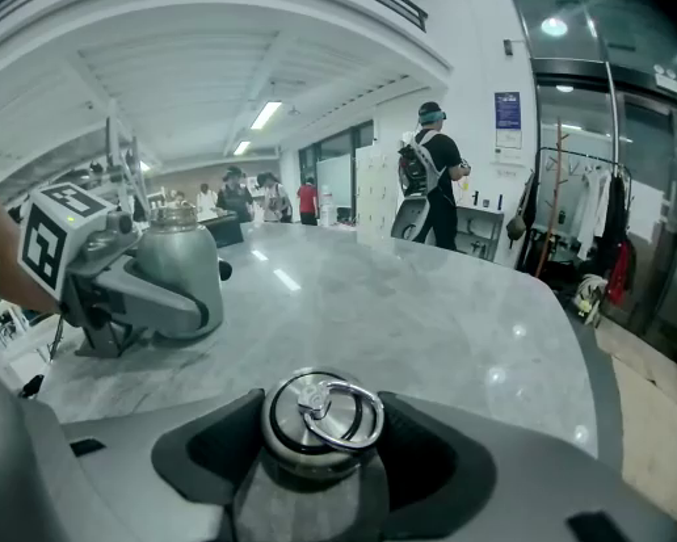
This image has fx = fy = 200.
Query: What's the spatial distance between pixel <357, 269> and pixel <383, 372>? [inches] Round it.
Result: 8 in
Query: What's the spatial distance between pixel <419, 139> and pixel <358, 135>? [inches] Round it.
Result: 123 in
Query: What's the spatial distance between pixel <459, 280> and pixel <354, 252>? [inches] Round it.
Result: 8 in
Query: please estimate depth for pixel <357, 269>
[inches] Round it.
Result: 12 in
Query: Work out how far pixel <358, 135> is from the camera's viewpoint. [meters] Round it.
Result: 3.98 m
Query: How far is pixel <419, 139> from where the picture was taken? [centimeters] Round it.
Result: 147 cm
